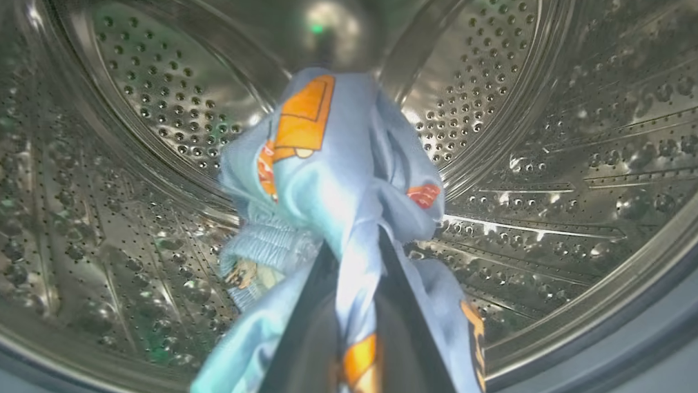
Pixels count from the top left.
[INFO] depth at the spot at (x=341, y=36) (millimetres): 288
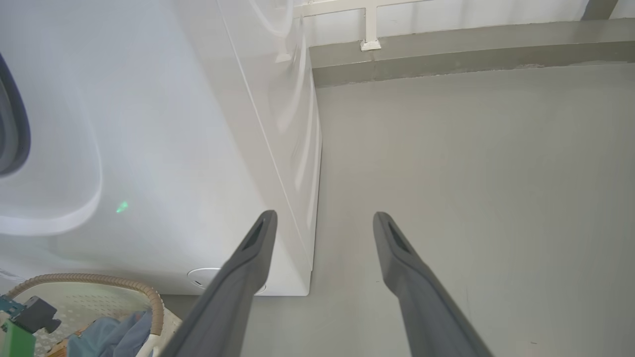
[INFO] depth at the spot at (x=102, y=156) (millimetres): 166
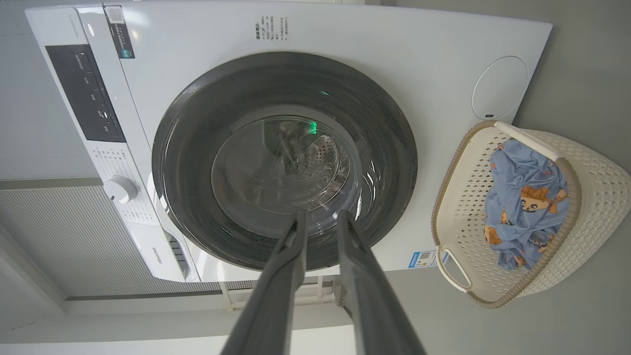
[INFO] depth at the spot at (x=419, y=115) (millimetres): 421
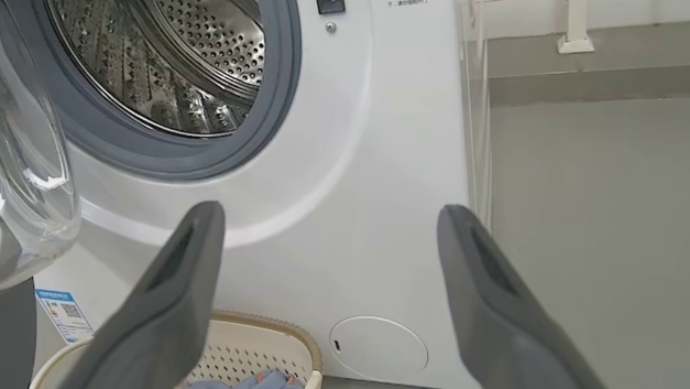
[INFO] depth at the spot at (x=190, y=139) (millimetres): 566
